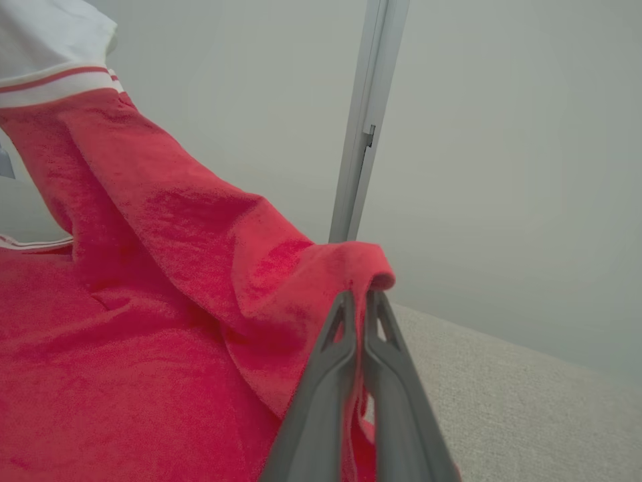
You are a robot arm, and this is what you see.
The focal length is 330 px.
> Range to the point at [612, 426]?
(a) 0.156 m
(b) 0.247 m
b
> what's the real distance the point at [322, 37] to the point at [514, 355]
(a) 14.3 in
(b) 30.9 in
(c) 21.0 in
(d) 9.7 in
c
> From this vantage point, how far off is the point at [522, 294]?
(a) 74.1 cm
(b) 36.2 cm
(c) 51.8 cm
c
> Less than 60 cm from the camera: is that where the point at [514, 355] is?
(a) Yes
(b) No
a
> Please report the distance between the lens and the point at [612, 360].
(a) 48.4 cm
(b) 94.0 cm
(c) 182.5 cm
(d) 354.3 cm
a
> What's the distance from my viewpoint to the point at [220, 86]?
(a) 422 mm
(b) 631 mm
b
